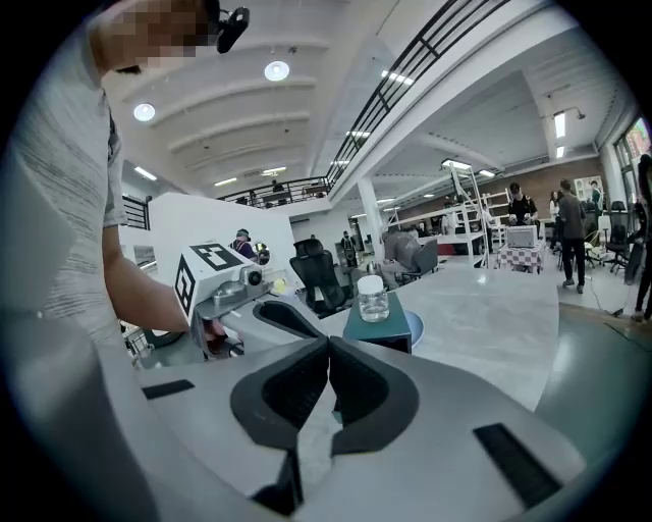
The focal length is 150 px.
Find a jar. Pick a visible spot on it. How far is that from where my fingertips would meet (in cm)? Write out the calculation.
Where the fingertips would meet: at (318, 332), depth ≈ 10.7 cm
Jar: at (374, 299), depth ≈ 37.3 cm
Forward = object depth − fingertip depth = 37.3 − 10.7 = 26.6 cm
Right of the fingertips ≈ 12.4 cm
Down from the fingertips ≈ 4.5 cm
Straight-line distance = √(forward² + right² + down²) = √(26.6² + 12.4² + 4.5²) = 29.7 cm
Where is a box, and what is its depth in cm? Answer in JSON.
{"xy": [377, 329], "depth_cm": 33.7}
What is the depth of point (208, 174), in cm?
467.5
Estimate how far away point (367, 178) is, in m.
3.33
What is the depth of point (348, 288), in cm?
186.7
